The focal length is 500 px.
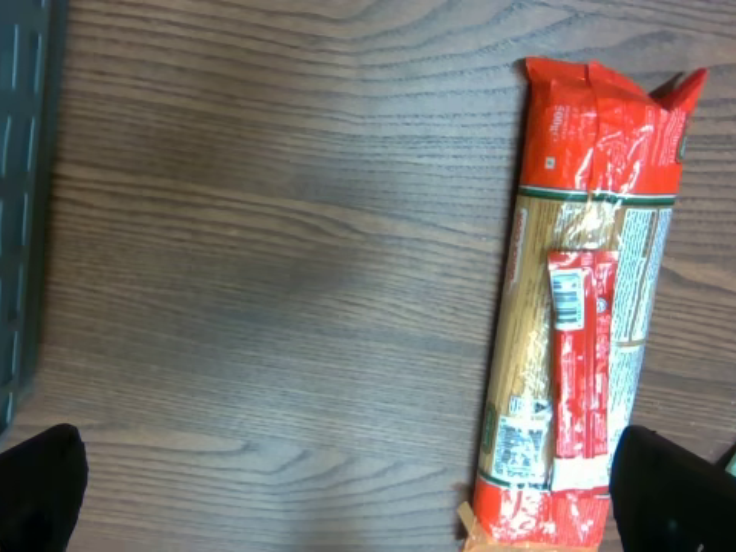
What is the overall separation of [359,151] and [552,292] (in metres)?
0.13

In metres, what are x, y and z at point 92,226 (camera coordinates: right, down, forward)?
(-0.160, -0.029, 0.281)

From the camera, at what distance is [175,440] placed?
32.2 centimetres

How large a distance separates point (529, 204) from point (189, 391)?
0.769 ft

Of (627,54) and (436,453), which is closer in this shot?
(627,54)

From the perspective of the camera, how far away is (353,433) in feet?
1.07

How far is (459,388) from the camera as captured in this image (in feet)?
1.06

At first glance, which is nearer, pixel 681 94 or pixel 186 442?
pixel 681 94

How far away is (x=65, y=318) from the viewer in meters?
0.29

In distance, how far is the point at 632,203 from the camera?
0.26 meters

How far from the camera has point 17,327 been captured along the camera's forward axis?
0.27 m

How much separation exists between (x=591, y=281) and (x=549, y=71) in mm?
111

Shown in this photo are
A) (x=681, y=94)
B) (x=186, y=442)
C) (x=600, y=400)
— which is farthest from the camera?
(x=186, y=442)

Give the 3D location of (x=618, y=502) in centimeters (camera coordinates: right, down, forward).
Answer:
(4.3, 3.9, 8.7)

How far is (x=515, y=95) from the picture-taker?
0.28m

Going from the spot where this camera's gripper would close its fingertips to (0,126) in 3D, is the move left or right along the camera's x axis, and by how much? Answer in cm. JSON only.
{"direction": "left", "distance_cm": 15.7}

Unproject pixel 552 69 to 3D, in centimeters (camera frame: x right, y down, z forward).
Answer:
(9.6, -10.7, 26.3)

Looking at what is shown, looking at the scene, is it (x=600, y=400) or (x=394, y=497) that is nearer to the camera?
(x=600, y=400)

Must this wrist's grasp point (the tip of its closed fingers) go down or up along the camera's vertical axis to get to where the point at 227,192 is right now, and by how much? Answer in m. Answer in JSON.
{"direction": "up", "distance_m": 0.082}

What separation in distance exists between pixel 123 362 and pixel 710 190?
368mm

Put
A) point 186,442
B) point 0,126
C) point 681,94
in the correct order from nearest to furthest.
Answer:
point 0,126 → point 681,94 → point 186,442

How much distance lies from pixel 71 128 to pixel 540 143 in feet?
0.83

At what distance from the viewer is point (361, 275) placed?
0.30 m

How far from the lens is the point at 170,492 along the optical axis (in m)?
0.33

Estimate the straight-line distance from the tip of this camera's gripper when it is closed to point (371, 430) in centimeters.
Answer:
24.2

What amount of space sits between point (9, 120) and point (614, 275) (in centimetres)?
30.4

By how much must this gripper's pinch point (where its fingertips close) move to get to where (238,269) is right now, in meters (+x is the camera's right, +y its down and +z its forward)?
(-0.071, -0.038, 0.198)
